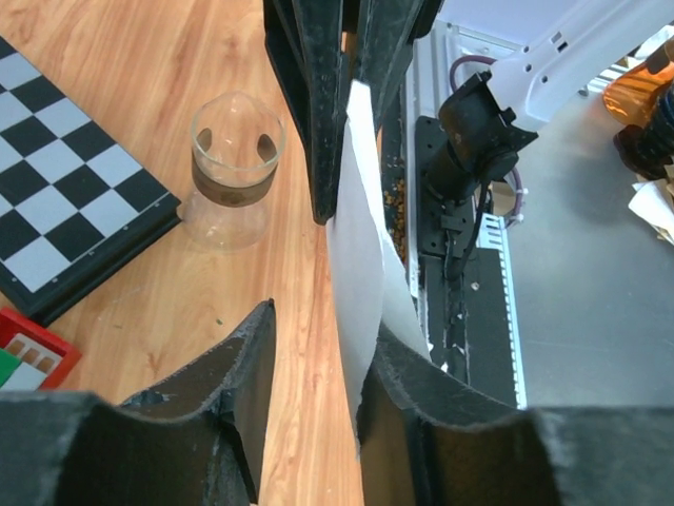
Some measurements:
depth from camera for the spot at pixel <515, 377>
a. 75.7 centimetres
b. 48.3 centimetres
b.

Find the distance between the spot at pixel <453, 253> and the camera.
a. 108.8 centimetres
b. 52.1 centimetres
b.

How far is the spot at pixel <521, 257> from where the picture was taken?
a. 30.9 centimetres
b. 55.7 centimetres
b.

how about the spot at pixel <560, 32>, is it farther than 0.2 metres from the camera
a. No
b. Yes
b.

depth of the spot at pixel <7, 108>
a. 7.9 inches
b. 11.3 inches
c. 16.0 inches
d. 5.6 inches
c.

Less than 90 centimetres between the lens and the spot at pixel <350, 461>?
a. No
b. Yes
b.

